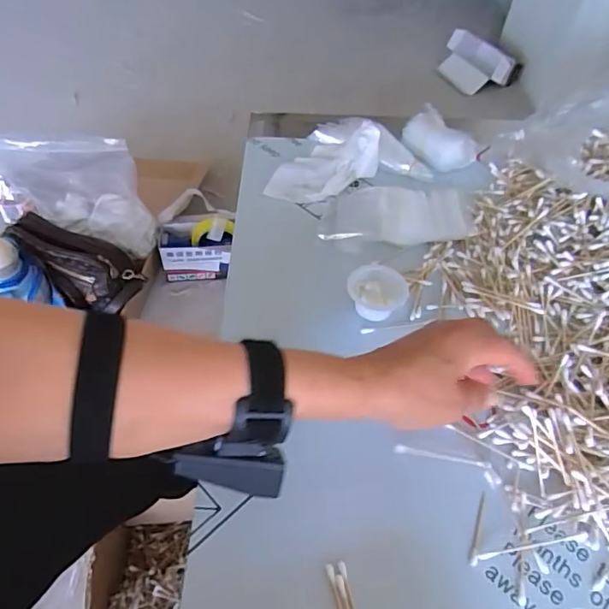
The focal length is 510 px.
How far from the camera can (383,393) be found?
0.310 m

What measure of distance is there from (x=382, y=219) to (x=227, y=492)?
0.968 feet

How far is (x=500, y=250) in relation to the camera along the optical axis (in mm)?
523

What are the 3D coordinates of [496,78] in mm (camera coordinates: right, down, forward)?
(592, -698, 1580)

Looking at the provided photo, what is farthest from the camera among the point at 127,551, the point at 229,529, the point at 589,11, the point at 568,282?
the point at 589,11

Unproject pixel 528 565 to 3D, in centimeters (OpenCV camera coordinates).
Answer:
(15.1, 17.7, 34.7)

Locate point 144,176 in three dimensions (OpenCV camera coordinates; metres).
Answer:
(-0.401, -0.320, 1.282)

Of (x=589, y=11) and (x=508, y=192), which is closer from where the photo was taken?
(x=508, y=192)

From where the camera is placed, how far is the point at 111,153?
2.786 feet

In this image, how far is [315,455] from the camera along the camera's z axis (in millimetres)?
390

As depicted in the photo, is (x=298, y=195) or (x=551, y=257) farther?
(x=298, y=195)

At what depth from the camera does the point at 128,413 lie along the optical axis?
26.7 cm

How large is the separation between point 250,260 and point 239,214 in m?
0.061

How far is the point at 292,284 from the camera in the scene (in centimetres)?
62.8

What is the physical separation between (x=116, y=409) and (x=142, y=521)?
0.560 metres

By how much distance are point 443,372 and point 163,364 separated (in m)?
0.165

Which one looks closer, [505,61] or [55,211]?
[55,211]

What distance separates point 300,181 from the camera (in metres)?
0.595

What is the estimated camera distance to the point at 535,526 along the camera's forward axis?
0.360 m

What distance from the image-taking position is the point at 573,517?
35.7 centimetres

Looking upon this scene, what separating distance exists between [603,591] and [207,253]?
879mm

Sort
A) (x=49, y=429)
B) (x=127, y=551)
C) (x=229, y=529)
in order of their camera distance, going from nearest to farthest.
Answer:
(x=49, y=429) → (x=229, y=529) → (x=127, y=551)

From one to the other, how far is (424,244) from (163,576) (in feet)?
1.795
